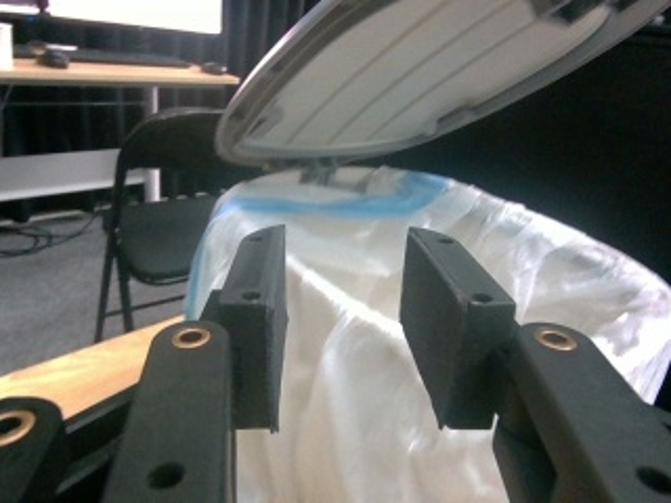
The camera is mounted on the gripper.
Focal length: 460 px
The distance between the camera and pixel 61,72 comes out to 1145 mm.
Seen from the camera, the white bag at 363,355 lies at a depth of 158 mm.
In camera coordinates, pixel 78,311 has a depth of 1412 mm.
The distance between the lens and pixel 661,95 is 887 mm.
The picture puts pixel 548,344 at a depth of 73 mm.
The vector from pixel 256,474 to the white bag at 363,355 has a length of 110 mm.
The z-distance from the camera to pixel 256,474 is 222 mm.
